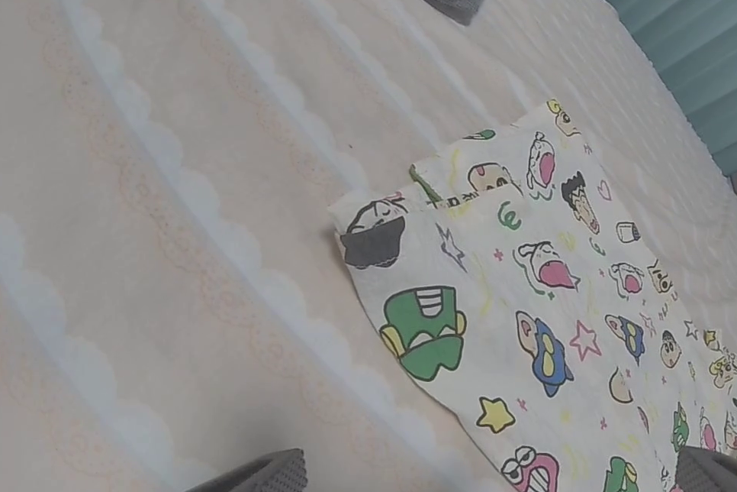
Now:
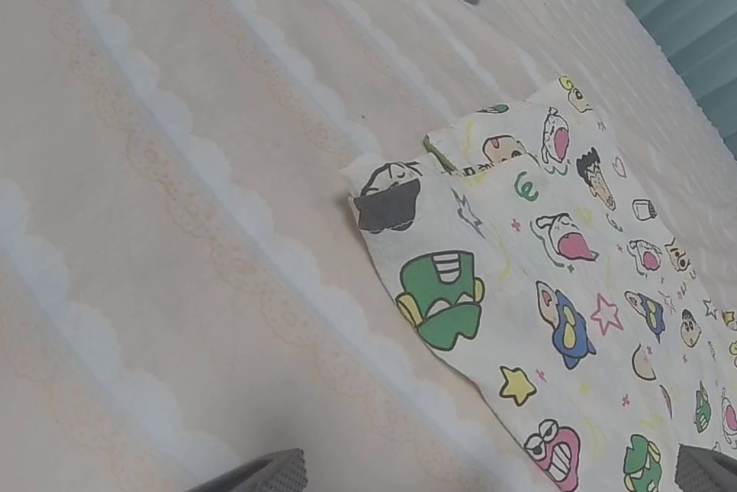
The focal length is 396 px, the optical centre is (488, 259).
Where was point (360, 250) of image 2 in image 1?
[346, 283]
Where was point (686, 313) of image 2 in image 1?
[666, 335]
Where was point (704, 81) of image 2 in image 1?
[694, 97]
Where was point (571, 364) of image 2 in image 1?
[551, 391]
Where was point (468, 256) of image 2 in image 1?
[450, 290]
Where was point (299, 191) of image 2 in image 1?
[287, 224]
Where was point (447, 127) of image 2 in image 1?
[433, 155]
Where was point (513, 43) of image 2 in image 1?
[503, 65]
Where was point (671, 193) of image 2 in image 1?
[656, 214]
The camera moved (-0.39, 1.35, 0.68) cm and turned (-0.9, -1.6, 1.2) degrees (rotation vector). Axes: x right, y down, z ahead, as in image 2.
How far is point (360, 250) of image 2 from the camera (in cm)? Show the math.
Match in image 1: (346, 283)
Lens distortion: small
Corrected for the turn = (346, 283) rotated by (0.9, 1.6, -1.2) degrees = (359, 279)
Shift in y = 279 - 250 = 29 px
Pixels from centre = 279 - 259 = 20 px
Depth = (focal length * move down - pixels from centre * move ahead) / shift = (396 * 1.35 - 20 * 0.68) / 29 = (534.6 - 13.6) / 29 = 521 / 29 = 18.0 cm
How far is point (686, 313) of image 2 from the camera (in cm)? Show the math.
Match in image 1: (666, 335)
Lens distortion: too large to triangulate
Depth by eye ≈ 39.4 cm
